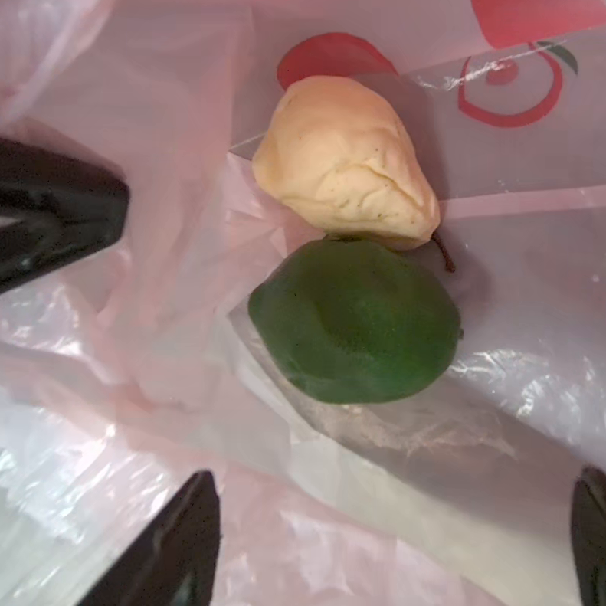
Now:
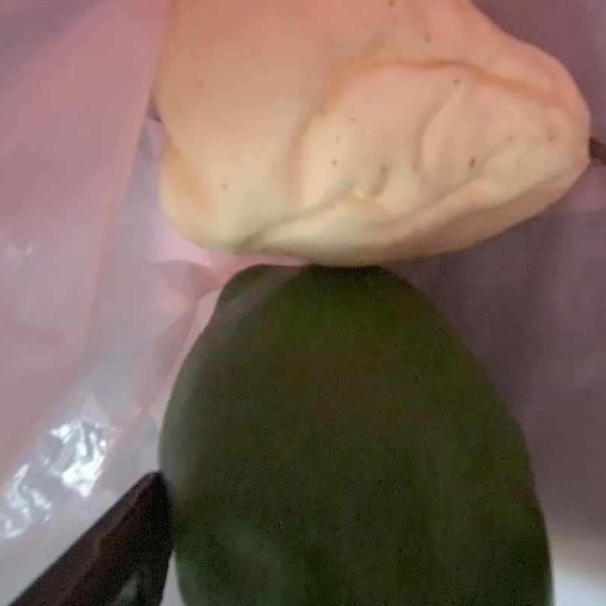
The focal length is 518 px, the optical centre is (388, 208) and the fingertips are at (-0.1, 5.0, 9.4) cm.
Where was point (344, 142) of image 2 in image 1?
[339, 185]
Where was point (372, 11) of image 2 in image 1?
[368, 149]
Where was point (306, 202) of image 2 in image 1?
[316, 197]
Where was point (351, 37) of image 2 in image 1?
[358, 153]
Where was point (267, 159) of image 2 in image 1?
[311, 176]
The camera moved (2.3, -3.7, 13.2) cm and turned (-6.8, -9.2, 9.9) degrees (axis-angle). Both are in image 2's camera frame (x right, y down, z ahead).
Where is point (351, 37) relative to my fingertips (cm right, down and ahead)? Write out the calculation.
Match in image 1: (358, 153)
Lens distortion: small
With the camera's turn undone = (358, 153) rotated by (6.8, 9.2, -9.9) degrees = (427, 89)
Shift in x = 427 − 351 = 76 px
Pixels from centre = 427 − 388 = 39 px
Depth = (focal length × move right − pixels from centre × move ahead) ÷ shift = (518 × 2.3 − 39 × 13.2) ÷ 76 = (1191.4 − 514.8) ÷ 76 = 676.6 ÷ 76 = 8.9 cm
Right of the camera ≈ -0.6 cm
Down from the camera ≈ -2.7 cm
From the fingertips = (right, down, depth) − fingertips = (-0.6, -2.7, 8.9) − (-0.1, 5.0, 9.4) = (-0.5, -7.7, -0.5) cm
Between the fingers? no
